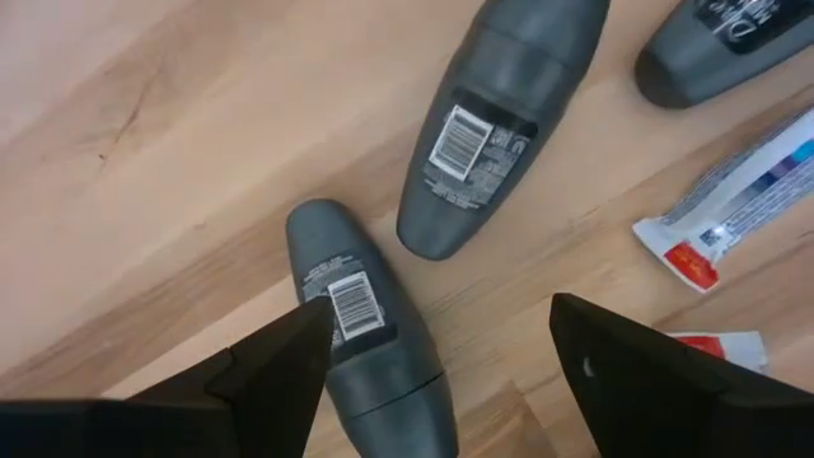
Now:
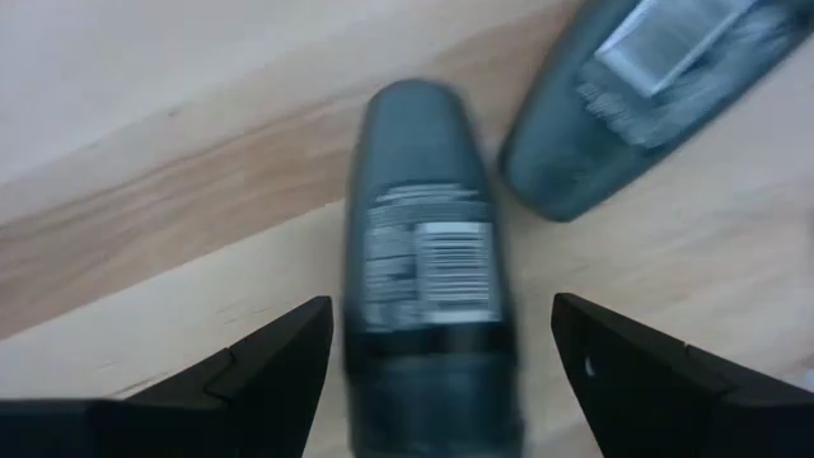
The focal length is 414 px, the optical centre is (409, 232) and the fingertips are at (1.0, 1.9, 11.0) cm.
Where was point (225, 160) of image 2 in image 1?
[235, 251]
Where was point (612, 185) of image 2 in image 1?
[462, 232]
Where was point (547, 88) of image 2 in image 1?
[412, 180]
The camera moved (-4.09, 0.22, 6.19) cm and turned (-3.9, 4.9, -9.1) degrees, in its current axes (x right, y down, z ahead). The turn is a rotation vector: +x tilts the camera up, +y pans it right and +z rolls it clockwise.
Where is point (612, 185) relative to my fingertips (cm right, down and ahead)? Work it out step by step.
Same point in image 1: (462, 232)
Lens distortion: small
With the camera's turn undone = (462, 232) rotated by (3.9, -4.9, 9.1) degrees = (428, 210)
Shift in x = 428 − 612 = -184 px
Pixels from centre = 428 − 409 = 19 px
Depth = (focal length × move right − pixels from centre × move ahead) ÷ shift = (414 × (-4.09) − 19 × 6.19) ÷ (-184) = (-1693.26 − 117.61) ÷ (-184) = -1810.87 ÷ (-184) = 9.8 cm
Right of the camera = (x − centre x) × depth ÷ focal length = (612 − 409) × 9.8 ÷ 414 = 4.8 cm
Down from the camera = (y − centre y) × depth ÷ focal length = (185 − 232) × 9.8 ÷ 414 = -1.1 cm
Offset = (right, down, depth) − fingertips = (4.8, -1.1, 9.8) − (1.0, 1.9, 11.0) = (3.8, -3.0, -1.2) cm
Between the fingers? no
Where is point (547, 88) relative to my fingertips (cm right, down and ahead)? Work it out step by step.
Same point in image 1: (412, 180)
Lens distortion: small
With the camera's turn undone = (412, 180) rotated by (3.9, -4.9, 9.1) degrees = (387, 149)
Shift in x = 387 − 547 = -160 px
Pixels from centre = 387 − 409 = -22 px
Depth = (focal length × move right − pixels from centre × move ahead) ÷ shift = (414 × (-4.09) − (-22) × 6.19) ÷ (-160) = (-1693.26 − (-136.18)) ÷ (-160) = -1557.08 ÷ (-160) = 9.7 cm
Right of the camera = (x − centre x) × depth ÷ focal length = (547 − 409) × 9.7 ÷ 414 = 3.2 cm
Down from the camera = (y − centre y) × depth ÷ focal length = (88 − 232) × 9.7 ÷ 414 = -3.4 cm
Offset = (right, down, depth) − fingertips = (3.2, -3.4, 9.7) − (1.0, 1.9, 11.0) = (2.2, -5.3, -1.3) cm
Between the fingers? no
